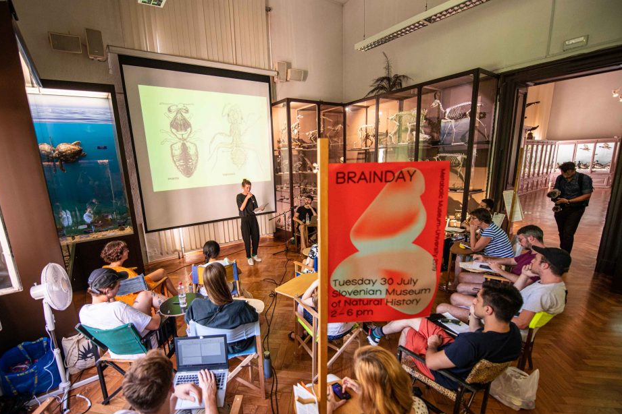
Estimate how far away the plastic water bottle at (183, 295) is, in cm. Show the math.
Opposite edges: (181, 281), (183, 312)
True size ≈ 28.9 cm
Size in the image = sqrt((183 - 181)^2 + (312 - 281)^2) = 31 px
Focal length ≈ 290 px
Depth = focal length * true size / size in the image = 290 * 28.9 / 31 = 270.4 cm
